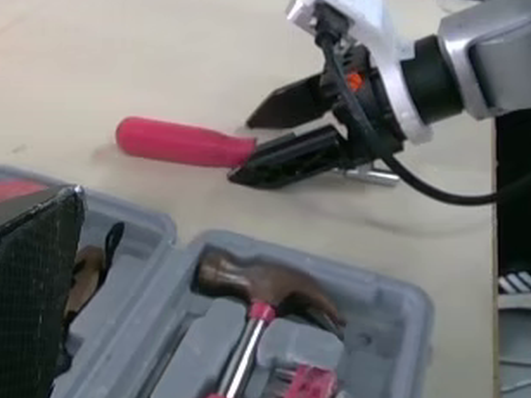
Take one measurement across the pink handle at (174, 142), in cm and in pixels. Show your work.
Physical span: about 7.9 cm
Edge pixels: (116, 132), (245, 156)
Span in the image = sqrt((245 - 116)^2 + (156 - 132)^2) = 131 px
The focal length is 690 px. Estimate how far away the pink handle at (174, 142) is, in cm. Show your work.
Distance from the camera = focal length * physical span / span in the image = 690 * 7.9 / 131 = 41.6 cm
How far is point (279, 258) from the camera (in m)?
0.329
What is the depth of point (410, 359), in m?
0.287
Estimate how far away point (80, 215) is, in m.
0.096
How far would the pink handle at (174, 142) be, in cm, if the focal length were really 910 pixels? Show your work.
Distance from the camera = focal length * physical span / span in the image = 910 * 7.9 / 131 = 54.9 cm
